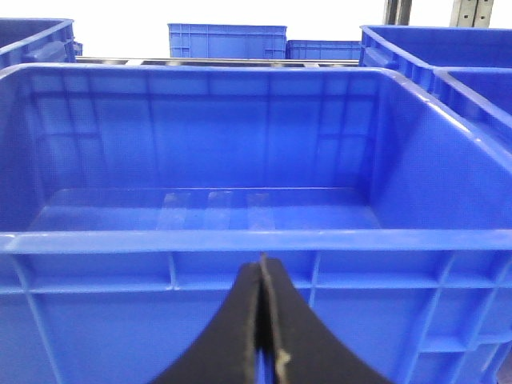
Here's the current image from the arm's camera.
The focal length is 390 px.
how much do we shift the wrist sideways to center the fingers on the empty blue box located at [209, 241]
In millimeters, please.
22 mm left
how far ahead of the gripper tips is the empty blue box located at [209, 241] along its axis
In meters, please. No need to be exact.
Around 0.05 m
